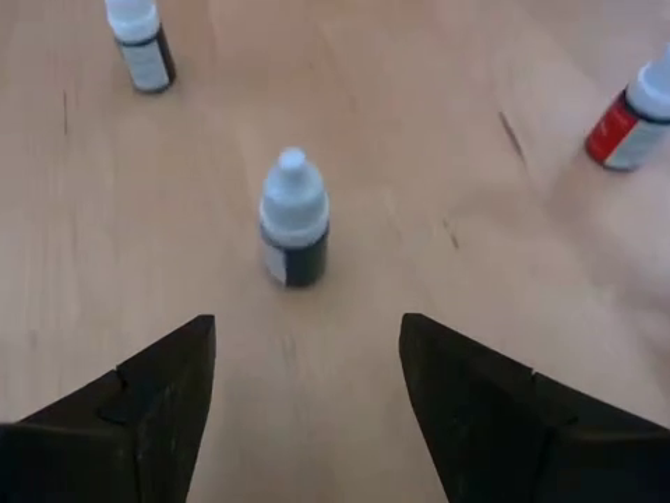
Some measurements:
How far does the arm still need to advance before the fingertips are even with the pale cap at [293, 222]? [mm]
11
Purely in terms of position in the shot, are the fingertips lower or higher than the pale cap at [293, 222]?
lower
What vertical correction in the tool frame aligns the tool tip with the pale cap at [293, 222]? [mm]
up 25
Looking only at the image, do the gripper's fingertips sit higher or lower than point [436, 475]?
higher
